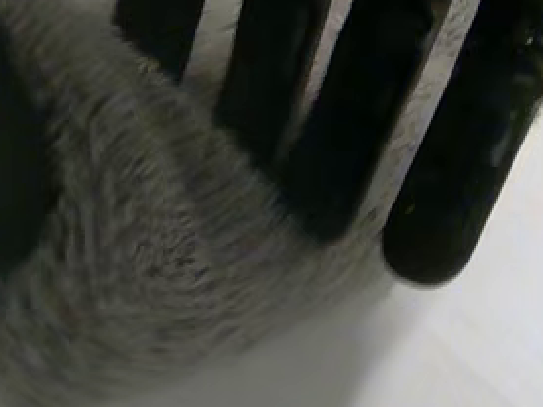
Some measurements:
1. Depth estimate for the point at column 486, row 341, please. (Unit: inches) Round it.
12 inches
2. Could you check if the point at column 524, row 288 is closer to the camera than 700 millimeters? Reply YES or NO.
YES
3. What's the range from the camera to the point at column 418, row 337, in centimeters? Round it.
28 centimeters
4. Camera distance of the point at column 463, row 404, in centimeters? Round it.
27 centimeters
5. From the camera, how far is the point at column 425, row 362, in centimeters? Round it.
27 centimeters
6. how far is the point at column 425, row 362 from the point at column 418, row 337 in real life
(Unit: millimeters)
10 millimeters
